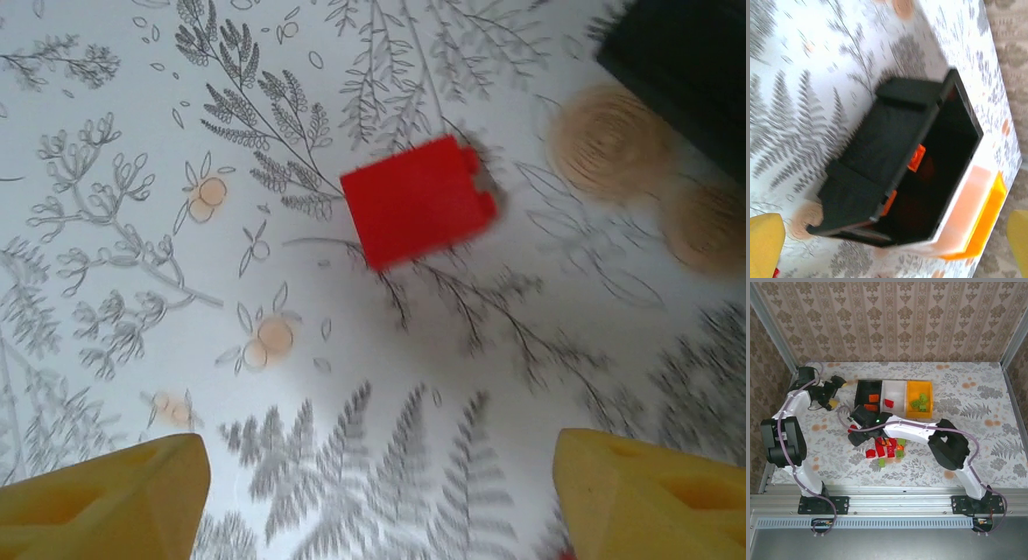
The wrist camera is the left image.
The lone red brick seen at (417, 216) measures 3.9 cm across.
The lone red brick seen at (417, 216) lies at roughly 13.9 cm from the camera.
